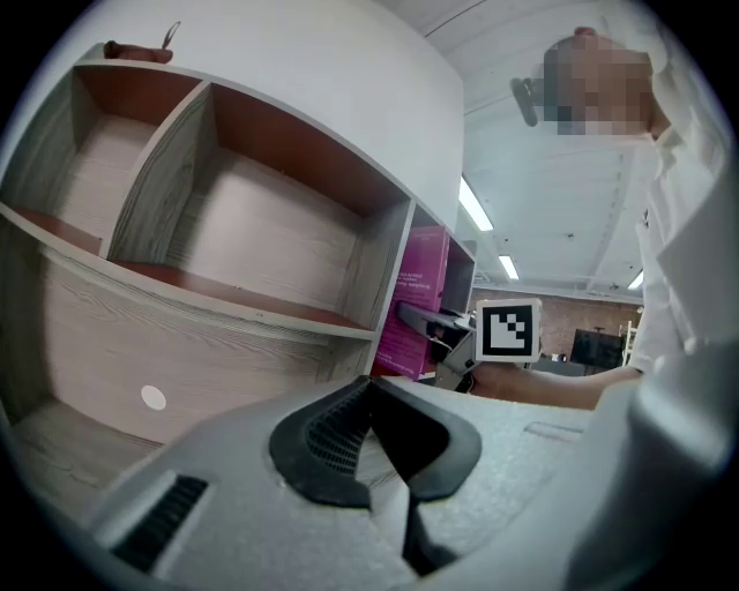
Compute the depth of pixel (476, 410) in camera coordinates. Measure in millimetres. Looks like 61 millimetres.
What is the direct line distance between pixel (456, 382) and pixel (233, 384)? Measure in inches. That's roughly 13.5 inches.
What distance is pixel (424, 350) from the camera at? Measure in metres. 0.238 metres or so.
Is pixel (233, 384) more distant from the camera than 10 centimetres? yes
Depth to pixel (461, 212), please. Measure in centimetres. Maybe 244.5 centimetres.
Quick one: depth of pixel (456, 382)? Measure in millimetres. I'd say 192 millimetres.
